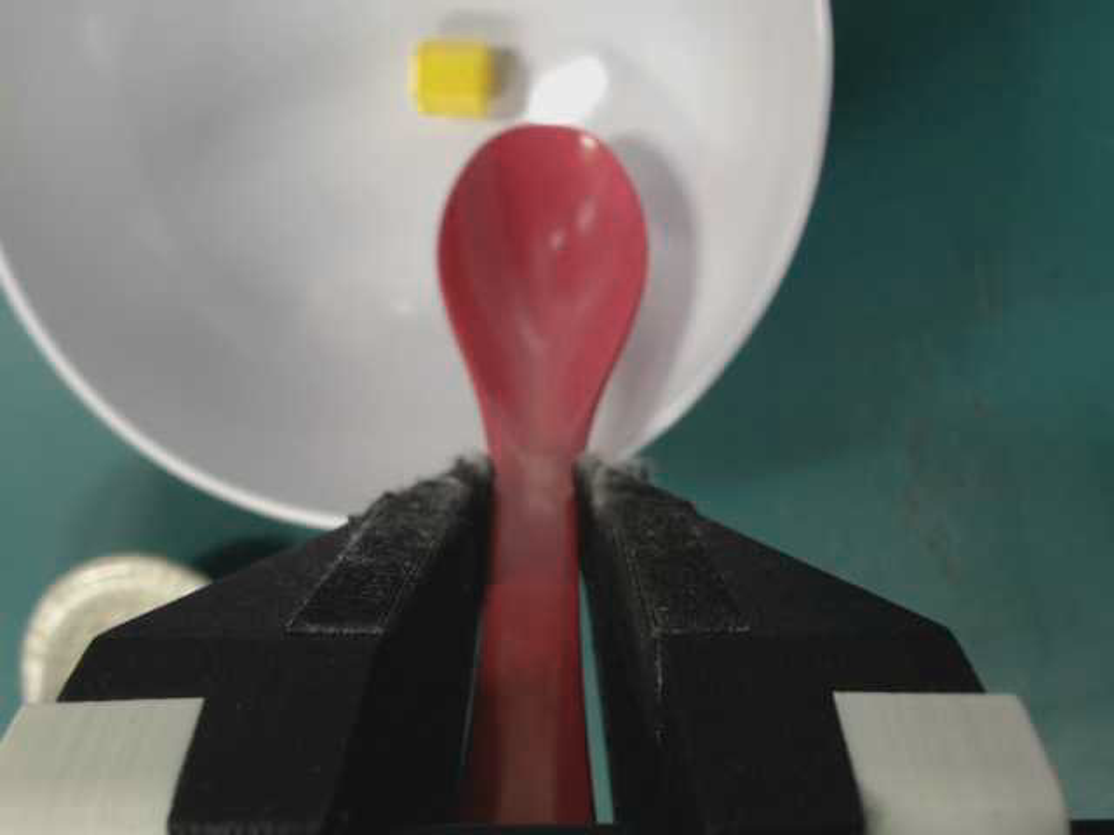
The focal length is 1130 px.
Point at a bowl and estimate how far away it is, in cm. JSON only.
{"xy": [227, 263], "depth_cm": 22.5}
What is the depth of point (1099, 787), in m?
0.264
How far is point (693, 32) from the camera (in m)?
0.215
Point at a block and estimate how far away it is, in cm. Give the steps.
Pixel: (451, 77)
Opposite edges: (409, 79), (495, 79)
Size in the image = 495 − 409 = 86 px
Actual size ≈ 1.7 cm
Distance = focal length × actual size / size in the image = 1130 × 1.7 / 86 = 22.3 cm
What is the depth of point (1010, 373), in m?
0.245
